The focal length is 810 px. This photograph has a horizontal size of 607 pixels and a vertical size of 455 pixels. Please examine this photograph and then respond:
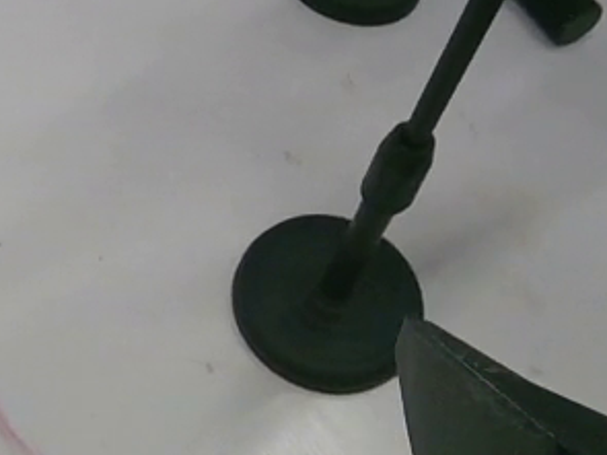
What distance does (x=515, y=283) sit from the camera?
20.11 inches

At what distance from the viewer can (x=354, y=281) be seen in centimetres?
44.0

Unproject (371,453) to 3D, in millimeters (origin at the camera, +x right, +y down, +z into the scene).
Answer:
(34, 118, 426)

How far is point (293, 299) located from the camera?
45.0 cm

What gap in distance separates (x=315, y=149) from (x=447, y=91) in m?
0.21

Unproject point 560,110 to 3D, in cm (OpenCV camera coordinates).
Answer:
(18.3, -8.4, 60.6)

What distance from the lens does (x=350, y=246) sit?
16.25 inches

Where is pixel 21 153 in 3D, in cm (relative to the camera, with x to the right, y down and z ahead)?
(-17.3, -4.6, 47.9)

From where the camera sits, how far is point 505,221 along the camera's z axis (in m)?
0.54

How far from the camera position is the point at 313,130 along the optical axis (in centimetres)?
54.2

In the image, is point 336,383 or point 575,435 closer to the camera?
point 575,435

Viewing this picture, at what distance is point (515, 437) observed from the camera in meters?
0.10

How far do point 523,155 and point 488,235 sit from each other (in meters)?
0.08

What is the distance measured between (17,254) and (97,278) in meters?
0.05

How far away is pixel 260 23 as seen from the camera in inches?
23.15

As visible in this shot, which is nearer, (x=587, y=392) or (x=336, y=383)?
(x=336, y=383)

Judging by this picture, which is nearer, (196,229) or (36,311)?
(36,311)

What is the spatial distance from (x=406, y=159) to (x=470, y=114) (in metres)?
0.25

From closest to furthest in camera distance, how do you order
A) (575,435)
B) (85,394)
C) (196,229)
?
(575,435) → (85,394) → (196,229)

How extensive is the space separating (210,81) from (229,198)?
3.84 inches

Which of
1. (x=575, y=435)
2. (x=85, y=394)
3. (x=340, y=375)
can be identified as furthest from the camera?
(x=340, y=375)

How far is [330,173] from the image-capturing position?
1.722 ft

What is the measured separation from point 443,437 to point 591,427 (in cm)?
3.2
